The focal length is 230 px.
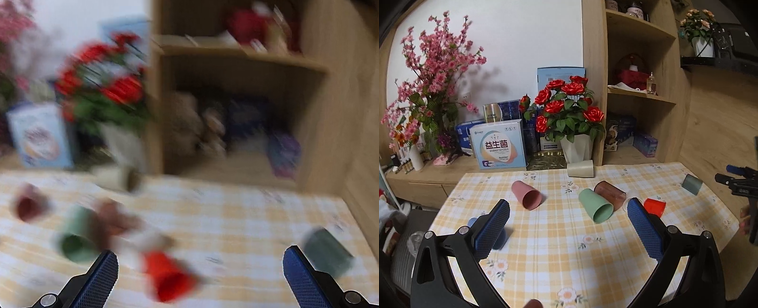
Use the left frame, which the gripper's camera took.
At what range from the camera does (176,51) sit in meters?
0.46

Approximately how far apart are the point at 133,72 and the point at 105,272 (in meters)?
0.52

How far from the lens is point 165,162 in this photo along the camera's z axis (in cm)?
65.6

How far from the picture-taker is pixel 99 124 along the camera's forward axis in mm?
536

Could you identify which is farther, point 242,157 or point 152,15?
point 242,157

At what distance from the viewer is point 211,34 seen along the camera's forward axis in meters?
0.73

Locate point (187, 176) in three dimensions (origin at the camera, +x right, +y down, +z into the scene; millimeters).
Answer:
(-6, 66, 675)

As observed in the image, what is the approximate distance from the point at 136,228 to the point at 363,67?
64.3 centimetres

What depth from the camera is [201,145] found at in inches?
30.76

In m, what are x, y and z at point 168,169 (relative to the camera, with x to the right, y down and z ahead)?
(-0.064, 0.045, 0.695)

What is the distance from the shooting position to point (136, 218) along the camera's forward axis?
47.0cm

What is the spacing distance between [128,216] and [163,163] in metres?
0.20

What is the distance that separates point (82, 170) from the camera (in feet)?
2.35

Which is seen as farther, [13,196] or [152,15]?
[13,196]

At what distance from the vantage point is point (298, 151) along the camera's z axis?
0.63 metres

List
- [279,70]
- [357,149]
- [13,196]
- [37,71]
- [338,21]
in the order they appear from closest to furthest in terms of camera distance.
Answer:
[338,21] → [357,149] → [13,196] → [279,70] → [37,71]

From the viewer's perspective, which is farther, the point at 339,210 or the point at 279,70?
the point at 279,70

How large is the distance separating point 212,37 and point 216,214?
1.972ft

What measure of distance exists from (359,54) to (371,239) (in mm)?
433

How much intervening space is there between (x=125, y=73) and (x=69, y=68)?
0.493 ft

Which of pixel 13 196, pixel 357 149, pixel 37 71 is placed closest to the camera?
pixel 357 149

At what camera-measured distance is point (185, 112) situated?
0.74 m

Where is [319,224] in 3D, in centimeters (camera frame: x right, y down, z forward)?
(30.1, 15.3, 44.8)
